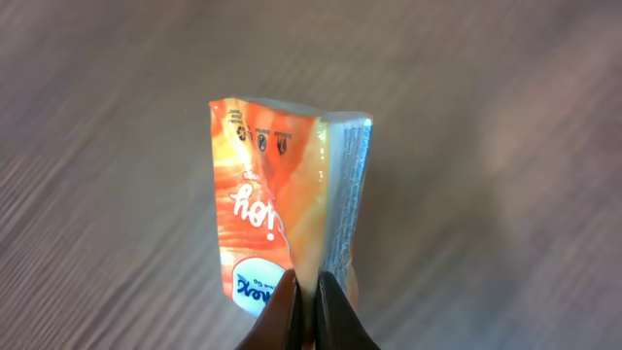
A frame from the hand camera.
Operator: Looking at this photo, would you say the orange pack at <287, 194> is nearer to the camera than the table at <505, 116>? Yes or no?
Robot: Yes
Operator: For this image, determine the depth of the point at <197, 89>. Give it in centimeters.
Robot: The camera is 20.7 centimeters from the point at <197, 89>.
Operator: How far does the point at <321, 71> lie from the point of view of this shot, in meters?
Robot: I'd estimate 0.197 meters.
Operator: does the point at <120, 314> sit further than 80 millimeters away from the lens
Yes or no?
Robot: Yes
